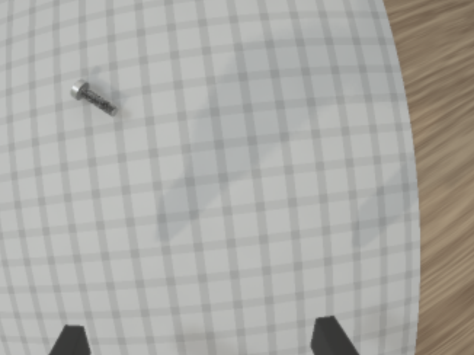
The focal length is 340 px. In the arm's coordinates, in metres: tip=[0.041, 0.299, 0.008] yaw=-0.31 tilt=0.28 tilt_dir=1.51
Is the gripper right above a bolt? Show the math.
Bolt: at (92, 98)
Where the gripper would land: (204, 305)
Gap right in the picture ~ -0.047 m
Gap up in the picture ~ 0.095 m
Picture right, in the arm's axes = (cos(yaw), sin(yaw)) = (cos(-0.31), sin(-0.31)) = (0.952, -0.305)
Picture up, in the arm's axes = (-sin(yaw), cos(yaw)) = (0.305, 0.952)
Move = gap right * picture right + gap up * picture up = -0.047 * (0.952, -0.305) + 0.095 * (0.305, 0.952) = (-0.016, 0.105) m
Target = tip + move = (0.041, 0.299) + (-0.016, 0.105) = (0.025, 0.404) m
Length of the move = sqrt((-0.016)**2 + 0.105**2) = 0.106 m
Lined up (within 0.02 m)? 0.106 >= 0.02, so no
